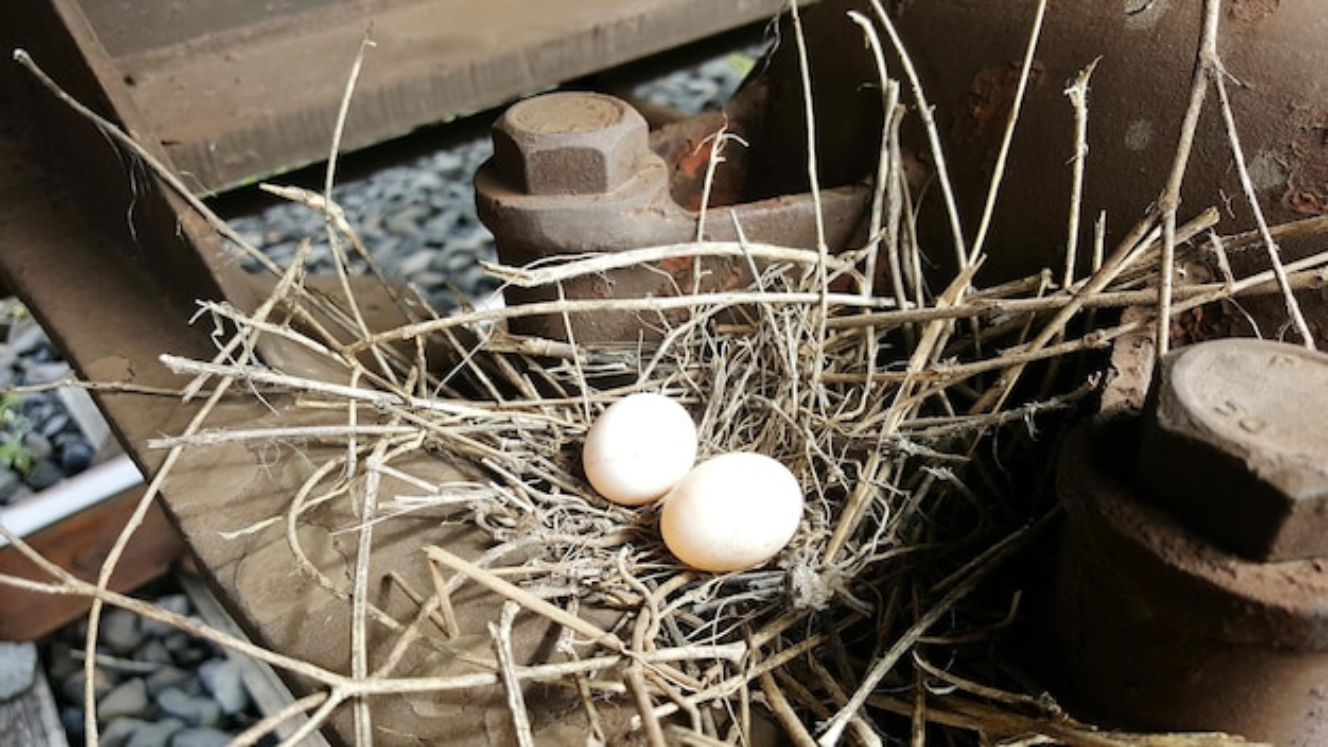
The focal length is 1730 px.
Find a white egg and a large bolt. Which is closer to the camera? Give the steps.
White egg: at (732, 512), depth ~ 45.6 cm
Large bolt: at (569, 143), depth ~ 50.2 cm
Compare the depths: 45.6 < 50.2
Closer: white egg
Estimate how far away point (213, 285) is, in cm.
53.0
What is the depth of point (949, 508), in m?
0.48
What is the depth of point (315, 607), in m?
0.46
